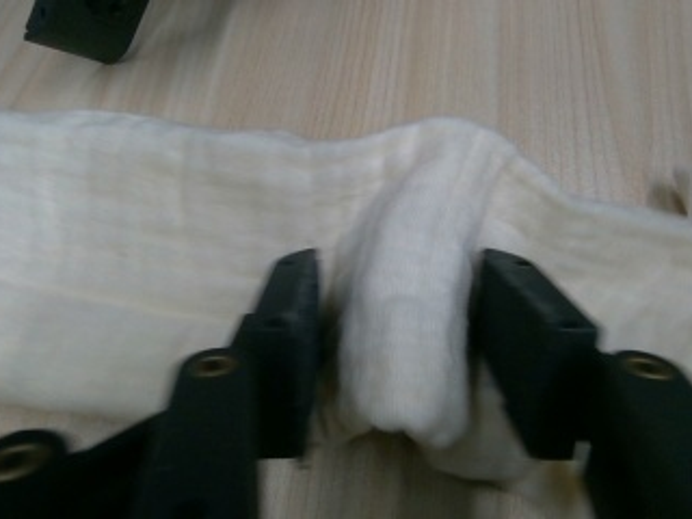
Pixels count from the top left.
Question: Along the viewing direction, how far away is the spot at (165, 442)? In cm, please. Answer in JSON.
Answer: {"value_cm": 5.2}

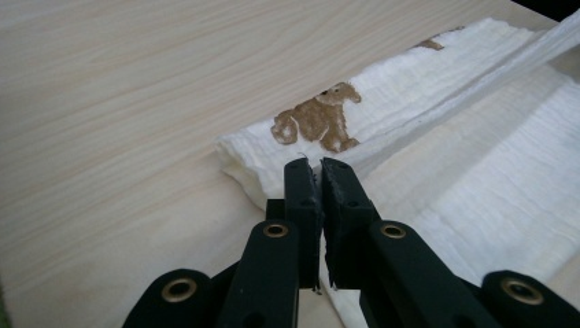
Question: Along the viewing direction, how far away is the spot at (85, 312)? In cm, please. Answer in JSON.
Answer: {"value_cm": 13.9}

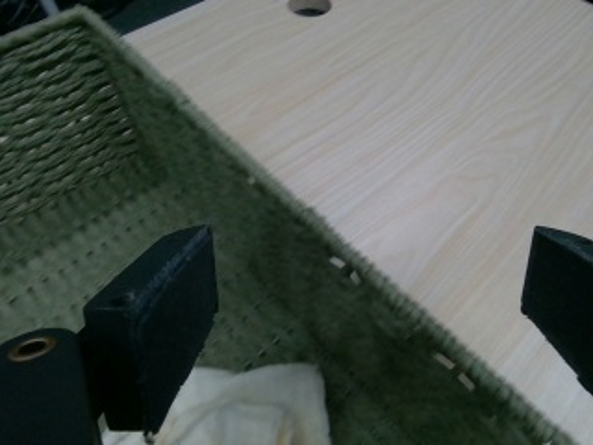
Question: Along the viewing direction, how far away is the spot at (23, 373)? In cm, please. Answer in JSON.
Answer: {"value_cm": 6.0}

